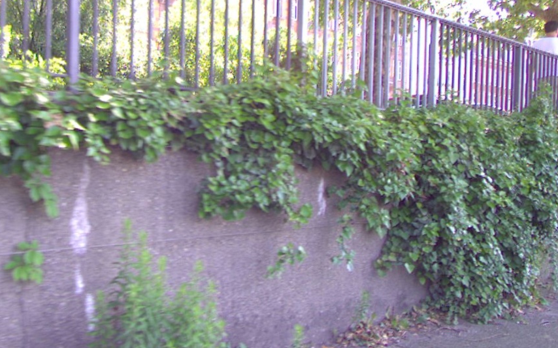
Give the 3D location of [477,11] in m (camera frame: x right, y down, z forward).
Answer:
(6.37, -5.13, 22.55)

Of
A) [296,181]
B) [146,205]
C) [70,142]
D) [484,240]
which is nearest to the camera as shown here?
[70,142]

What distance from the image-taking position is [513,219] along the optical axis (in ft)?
20.3

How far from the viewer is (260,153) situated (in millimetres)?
4089

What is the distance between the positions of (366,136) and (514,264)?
2730 mm

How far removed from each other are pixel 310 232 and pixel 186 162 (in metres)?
1.32

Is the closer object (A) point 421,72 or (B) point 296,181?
(B) point 296,181

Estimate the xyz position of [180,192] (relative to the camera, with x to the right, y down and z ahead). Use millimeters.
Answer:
(-583, 109, 3786)

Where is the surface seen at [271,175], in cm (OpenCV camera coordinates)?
(-6, 1, 400)

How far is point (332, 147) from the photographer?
453 centimetres

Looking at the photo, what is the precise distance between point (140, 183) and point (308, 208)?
4.98 feet

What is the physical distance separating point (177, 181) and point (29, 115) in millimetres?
1133

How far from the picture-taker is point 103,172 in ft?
11.0

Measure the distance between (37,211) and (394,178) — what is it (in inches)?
121

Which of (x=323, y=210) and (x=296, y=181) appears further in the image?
(x=323, y=210)

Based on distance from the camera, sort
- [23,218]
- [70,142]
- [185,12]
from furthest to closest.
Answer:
[185,12], [23,218], [70,142]

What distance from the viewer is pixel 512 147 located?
631 centimetres

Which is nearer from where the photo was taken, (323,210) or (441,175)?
(323,210)

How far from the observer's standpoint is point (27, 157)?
2832 mm

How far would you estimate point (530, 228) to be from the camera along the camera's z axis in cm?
623

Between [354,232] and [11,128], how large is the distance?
2868 mm

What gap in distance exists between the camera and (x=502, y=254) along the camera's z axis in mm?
6038

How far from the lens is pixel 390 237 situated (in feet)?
18.1
